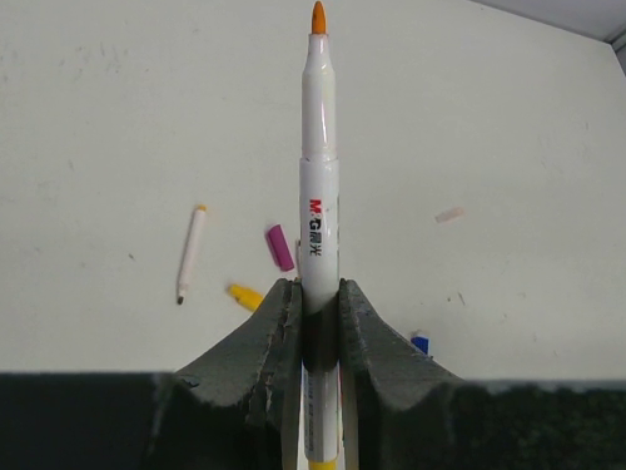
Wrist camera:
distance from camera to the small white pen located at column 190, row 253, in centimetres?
40.5 cm
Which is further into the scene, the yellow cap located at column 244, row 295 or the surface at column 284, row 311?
The yellow cap located at column 244, row 295
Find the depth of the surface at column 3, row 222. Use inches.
14.3 in
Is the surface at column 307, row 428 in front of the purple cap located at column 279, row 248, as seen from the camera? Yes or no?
Yes
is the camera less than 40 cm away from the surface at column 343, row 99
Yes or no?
No
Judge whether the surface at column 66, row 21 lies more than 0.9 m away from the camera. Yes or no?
No
